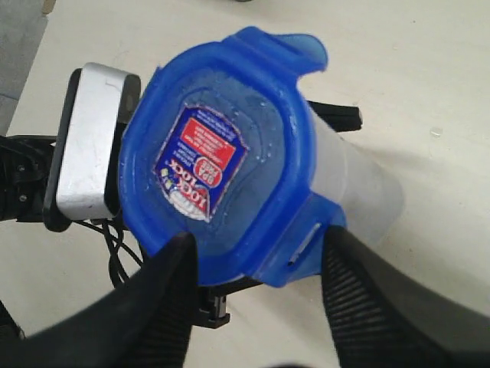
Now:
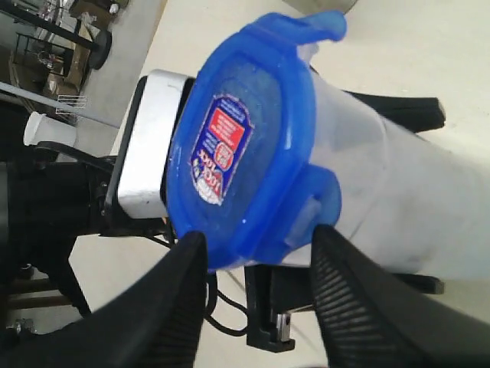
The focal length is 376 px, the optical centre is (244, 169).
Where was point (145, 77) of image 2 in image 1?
[79, 70]
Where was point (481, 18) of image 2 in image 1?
[365, 26]
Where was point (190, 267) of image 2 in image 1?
on the gripper
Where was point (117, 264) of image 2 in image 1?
[26, 256]
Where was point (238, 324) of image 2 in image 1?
hidden
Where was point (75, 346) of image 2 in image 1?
on the gripper
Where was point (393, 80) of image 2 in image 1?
hidden
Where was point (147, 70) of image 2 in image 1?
[51, 50]
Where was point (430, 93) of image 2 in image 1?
[326, 88]
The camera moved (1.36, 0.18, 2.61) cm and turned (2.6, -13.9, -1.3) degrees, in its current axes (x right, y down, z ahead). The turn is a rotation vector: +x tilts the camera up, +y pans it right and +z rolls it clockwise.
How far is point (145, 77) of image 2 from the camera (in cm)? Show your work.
Same point in image 1: (79, 70)
Lens distortion: small
Without the rotation = (79, 70) rotated by (-2.6, 13.9, 1.3) degrees = (182, 92)
Parallax in x = 182 - 145 = 37 px
Pixels from centre = 182 - 244 = -62 px
Depth = (focal length * move right - pixels from centre * move ahead) / parallax = (376 * 1.36 - (-62) * 2.61) / 37 = (511.36 - (-161.82)) / 37 = 673.18 / 37 = 18.2 cm
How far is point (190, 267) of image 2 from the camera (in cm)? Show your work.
Same point in image 1: it moves with the camera, so can't triangulate
Depth ≈ 9.2 cm
